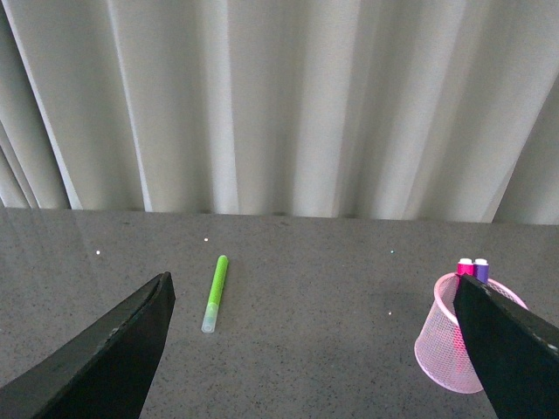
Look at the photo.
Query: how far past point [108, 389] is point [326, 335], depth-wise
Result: approximately 35.7 centimeters
